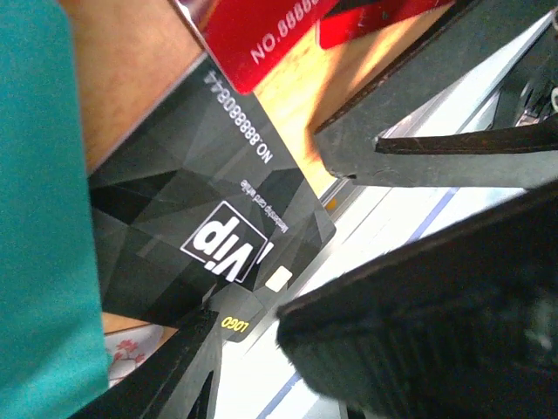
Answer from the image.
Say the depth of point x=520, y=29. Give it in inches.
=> 2.6in
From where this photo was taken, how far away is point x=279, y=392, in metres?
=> 0.178m
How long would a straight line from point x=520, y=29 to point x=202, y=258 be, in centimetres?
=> 8.2cm
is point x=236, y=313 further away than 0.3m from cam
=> no
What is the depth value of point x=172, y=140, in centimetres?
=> 6.0cm
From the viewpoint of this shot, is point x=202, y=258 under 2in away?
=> no
